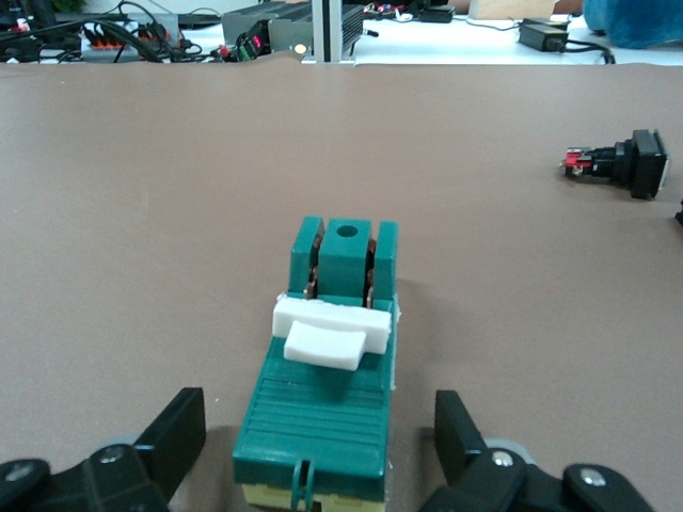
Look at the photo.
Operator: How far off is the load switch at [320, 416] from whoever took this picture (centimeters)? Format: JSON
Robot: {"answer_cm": 12.3}
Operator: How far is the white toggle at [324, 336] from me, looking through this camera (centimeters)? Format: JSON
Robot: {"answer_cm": 12.9}
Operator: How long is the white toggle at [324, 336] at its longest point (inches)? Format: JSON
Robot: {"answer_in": 1.5}
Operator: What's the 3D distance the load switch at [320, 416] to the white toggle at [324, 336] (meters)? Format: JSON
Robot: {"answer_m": 0.024}
